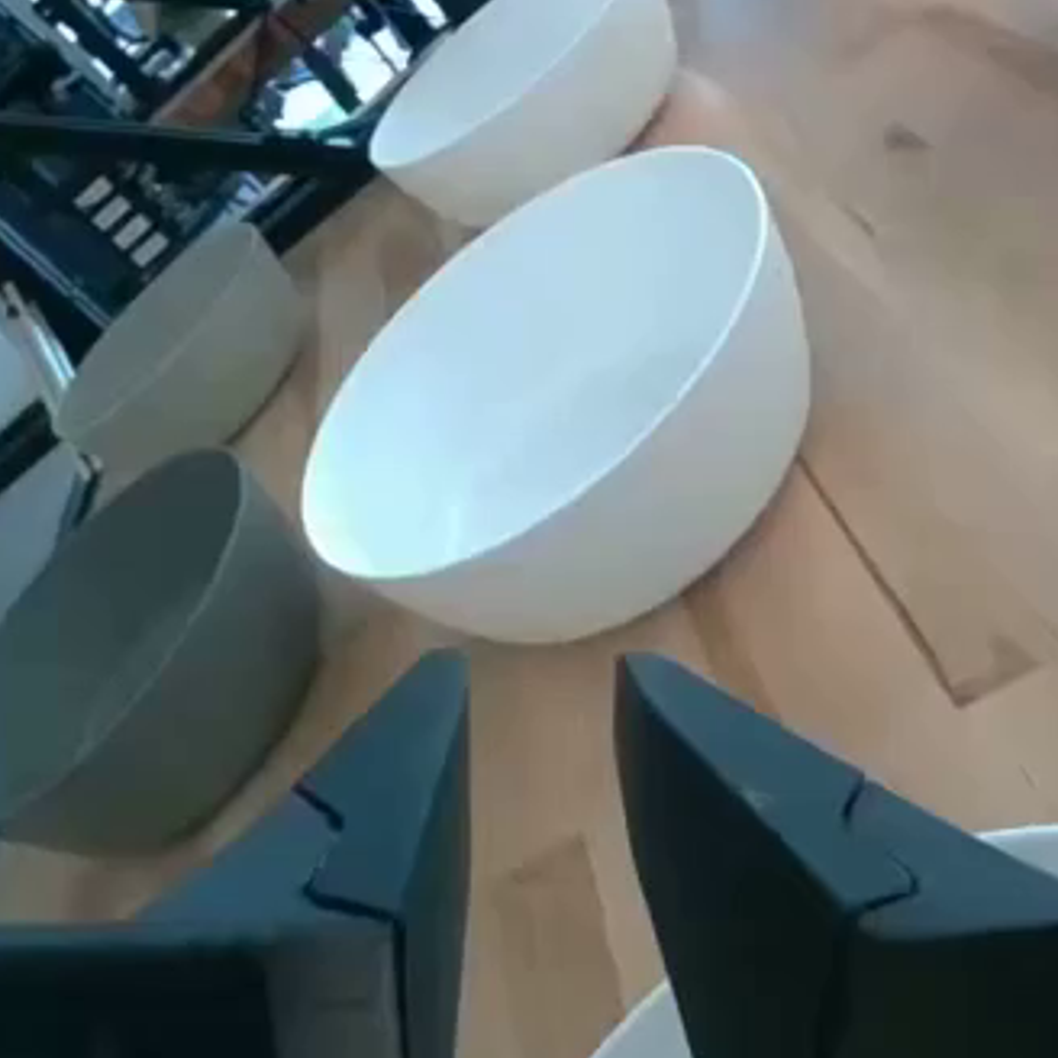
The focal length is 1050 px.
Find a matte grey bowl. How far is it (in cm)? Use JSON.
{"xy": [101, 643], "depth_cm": 44.4}
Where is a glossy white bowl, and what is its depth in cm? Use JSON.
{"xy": [559, 427], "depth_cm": 35.8}
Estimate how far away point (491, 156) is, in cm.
45.9
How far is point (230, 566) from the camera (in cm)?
32.9
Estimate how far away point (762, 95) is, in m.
0.422
